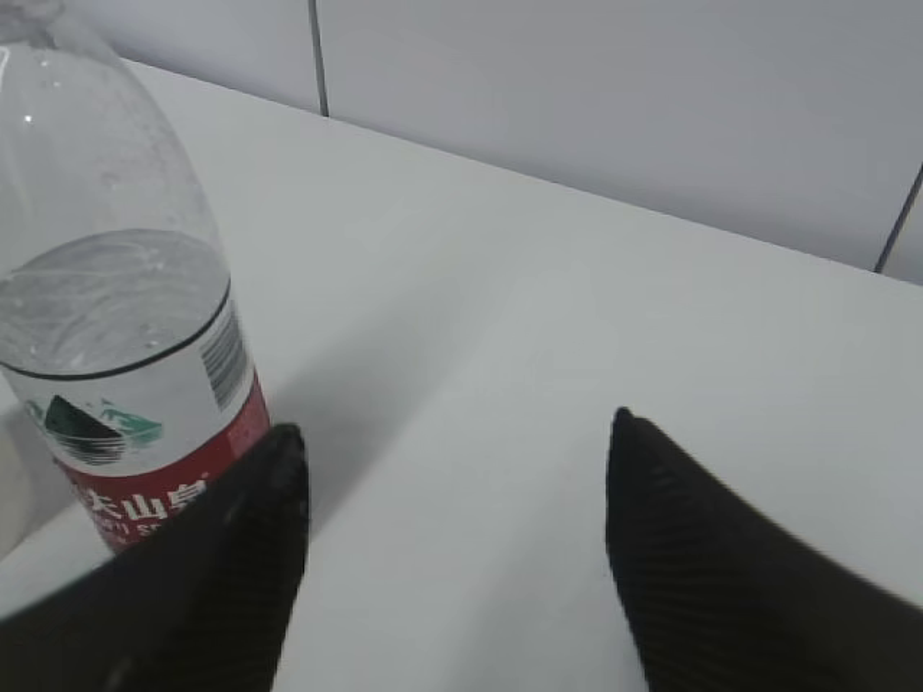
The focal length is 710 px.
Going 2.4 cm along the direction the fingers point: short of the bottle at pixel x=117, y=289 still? yes
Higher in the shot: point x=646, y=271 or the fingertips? point x=646, y=271
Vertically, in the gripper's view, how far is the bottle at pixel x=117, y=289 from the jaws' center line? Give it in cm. 1.1 up
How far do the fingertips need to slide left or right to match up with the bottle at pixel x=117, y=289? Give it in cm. 7.9 left
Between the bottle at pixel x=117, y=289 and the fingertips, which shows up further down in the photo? the fingertips
